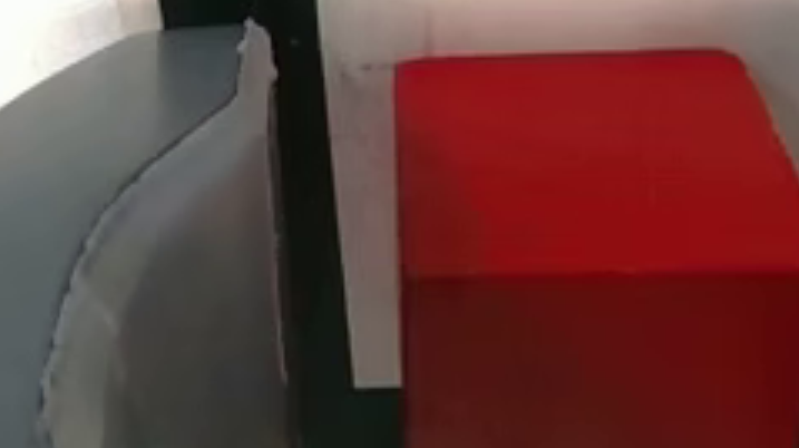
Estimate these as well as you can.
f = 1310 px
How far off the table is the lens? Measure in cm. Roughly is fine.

~13 centimetres

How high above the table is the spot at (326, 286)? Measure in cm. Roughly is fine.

~0 centimetres

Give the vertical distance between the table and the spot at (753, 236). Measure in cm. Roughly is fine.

~3 centimetres

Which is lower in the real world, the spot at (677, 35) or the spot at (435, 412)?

the spot at (677, 35)

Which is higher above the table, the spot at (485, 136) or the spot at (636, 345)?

the spot at (636, 345)

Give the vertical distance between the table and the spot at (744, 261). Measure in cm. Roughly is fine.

~4 centimetres

